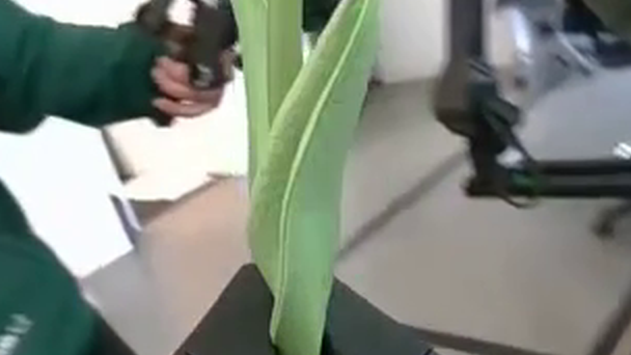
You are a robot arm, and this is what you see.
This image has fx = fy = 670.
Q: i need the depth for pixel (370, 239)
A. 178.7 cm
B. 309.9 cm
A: B.
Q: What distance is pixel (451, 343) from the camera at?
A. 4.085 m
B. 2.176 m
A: B.
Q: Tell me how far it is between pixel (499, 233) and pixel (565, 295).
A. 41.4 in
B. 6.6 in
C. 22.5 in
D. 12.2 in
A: C.
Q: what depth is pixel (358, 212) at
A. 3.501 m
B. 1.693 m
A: A.
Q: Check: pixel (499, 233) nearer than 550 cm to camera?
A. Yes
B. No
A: A.
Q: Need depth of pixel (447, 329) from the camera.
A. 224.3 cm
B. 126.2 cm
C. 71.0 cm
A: A.
